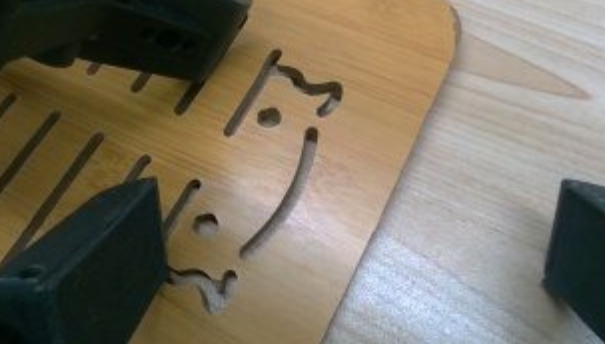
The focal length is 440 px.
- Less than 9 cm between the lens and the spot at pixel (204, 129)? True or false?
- false
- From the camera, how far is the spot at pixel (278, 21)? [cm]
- 12.6 cm
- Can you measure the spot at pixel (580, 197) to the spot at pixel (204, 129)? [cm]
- 8.6 cm
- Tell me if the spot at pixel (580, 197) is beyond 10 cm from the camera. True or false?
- false
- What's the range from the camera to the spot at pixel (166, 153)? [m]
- 0.113 m
